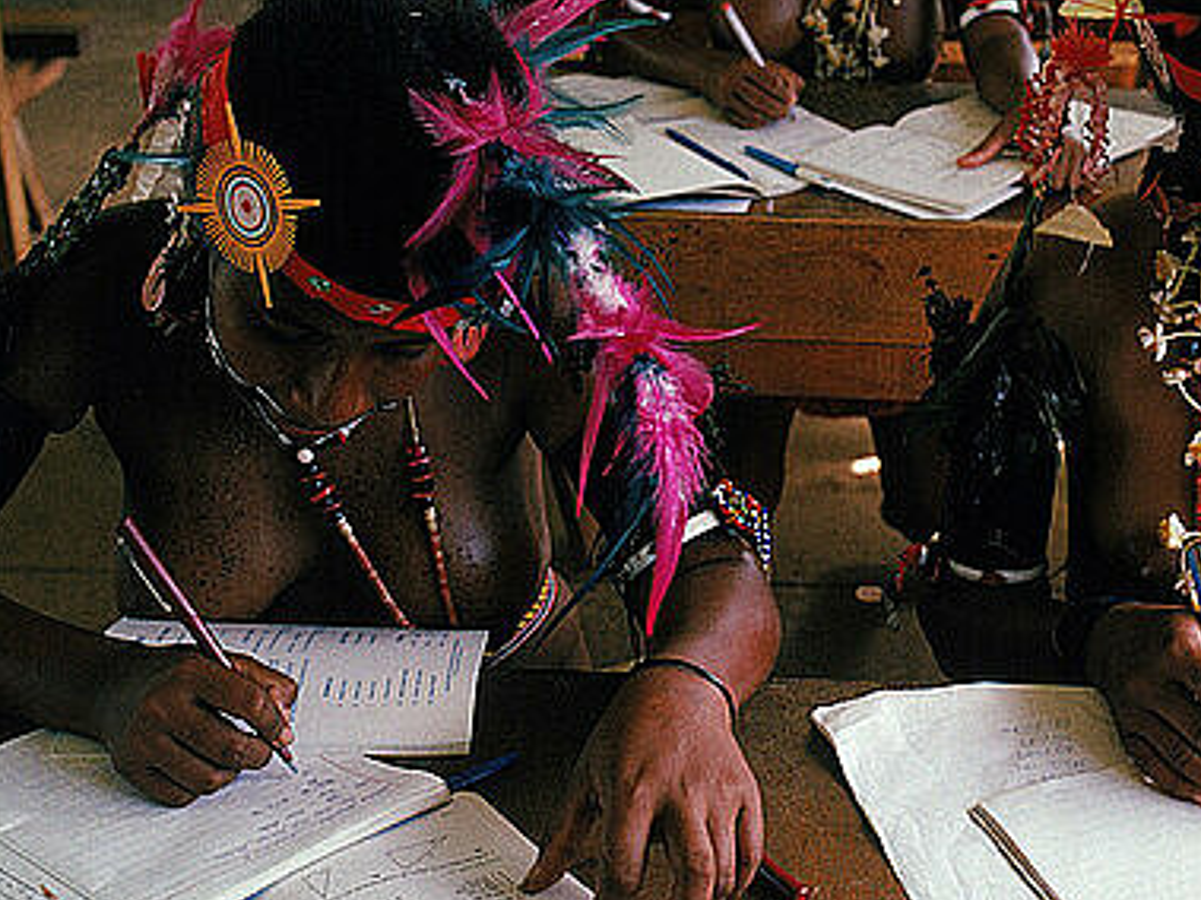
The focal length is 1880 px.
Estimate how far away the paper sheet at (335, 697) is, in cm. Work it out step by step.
Edge pixels: (106, 632), (485, 649)
True size ≈ 26.5 cm
Size in pixels = √((485 - 106)² + (649 - 632)²) = 379 px
Depth = focal length × true size / size in pixels = 1880 × 26.5 / 379 = 131.5 cm
